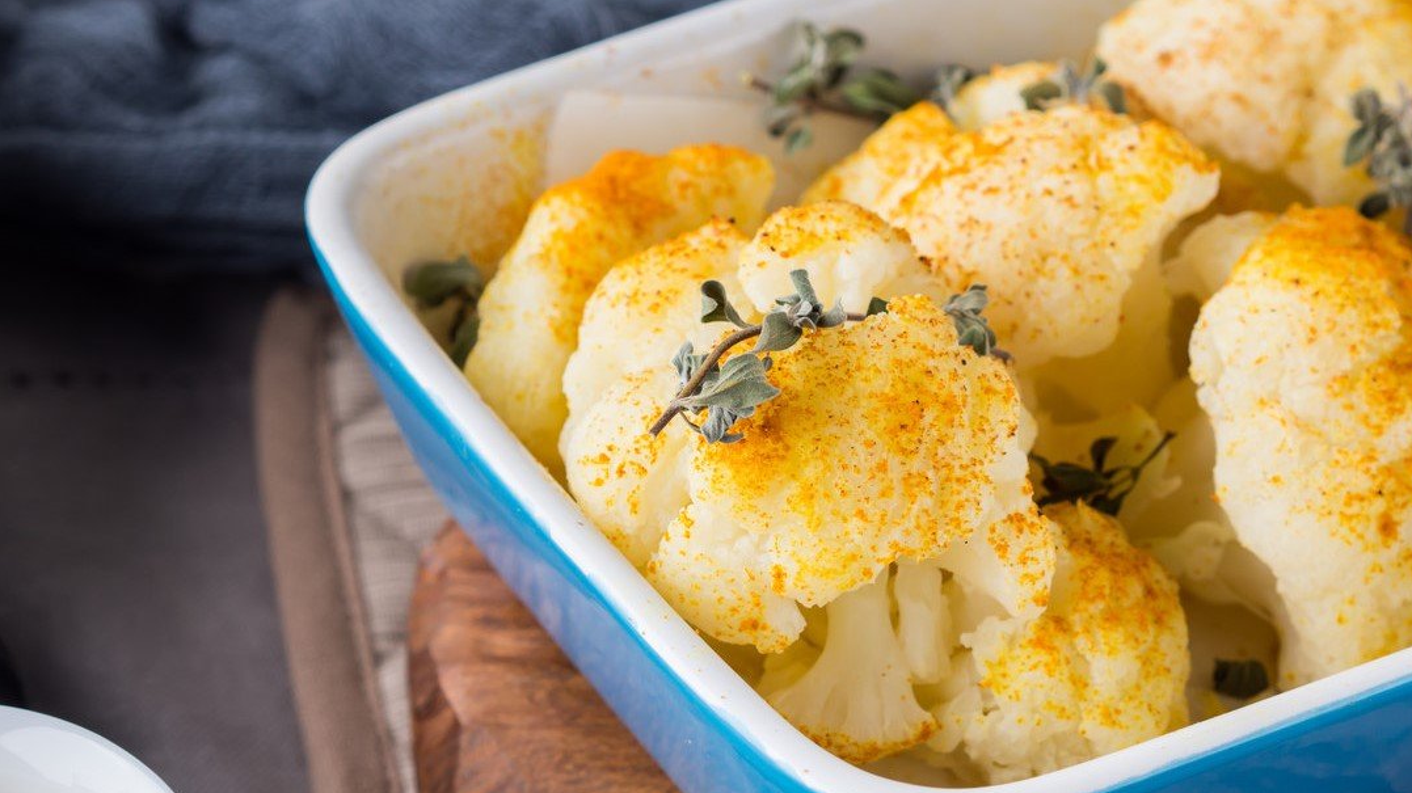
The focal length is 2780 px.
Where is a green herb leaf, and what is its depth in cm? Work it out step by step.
Location: (839, 85)
Edges: (754, 87), (969, 74)
Apparent size = √((969 − 754)² + (87 − 74)²) = 215 px
Physical size ≈ 3.5 cm
Depth = focal length × physical size ÷ apparent size = 2780 × 3.5 ÷ 215 = 45.3 cm
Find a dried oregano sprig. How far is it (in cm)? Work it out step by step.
Location: (772, 336)
Edges: (648, 430), (986, 292)
Apparent size = √((986 − 648)² + (430 − 292)²) = 365 px
Physical size ≈ 4.7 cm
Depth = focal length × physical size ÷ apparent size = 2780 × 4.7 ÷ 365 = 35.8 cm
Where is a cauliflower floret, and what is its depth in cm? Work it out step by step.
Location: (1354, 437)
Edges: (1314, 212), (1391, 650)
Apparent size = √((1391 − 1314)² + (650 − 212)²) = 445 px
Physical size ≈ 6.2 cm
Depth = focal length × physical size ÷ apparent size = 2780 × 6.2 ÷ 445 = 38.7 cm
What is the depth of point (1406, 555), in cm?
38.5
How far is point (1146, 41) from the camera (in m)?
0.44
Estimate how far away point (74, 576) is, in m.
0.51
